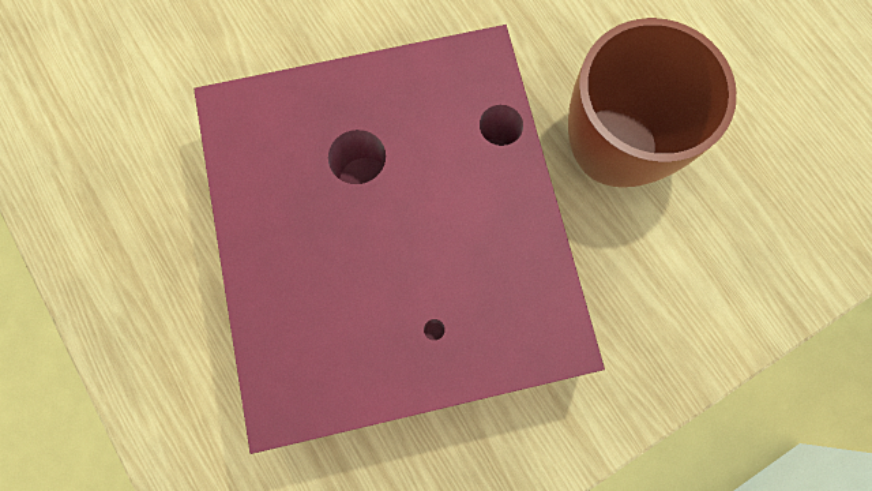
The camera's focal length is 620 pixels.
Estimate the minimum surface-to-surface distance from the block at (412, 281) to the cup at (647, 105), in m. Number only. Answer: 0.019
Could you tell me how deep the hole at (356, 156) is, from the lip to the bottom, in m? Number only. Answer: 0.038
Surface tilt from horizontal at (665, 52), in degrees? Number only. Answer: 86
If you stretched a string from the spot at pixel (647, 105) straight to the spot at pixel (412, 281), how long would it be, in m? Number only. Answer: 0.175
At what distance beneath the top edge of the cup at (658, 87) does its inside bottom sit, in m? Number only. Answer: 0.069
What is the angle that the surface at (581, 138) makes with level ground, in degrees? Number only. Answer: 85
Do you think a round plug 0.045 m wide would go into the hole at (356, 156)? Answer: nope
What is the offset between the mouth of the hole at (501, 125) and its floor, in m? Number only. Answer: 0.045
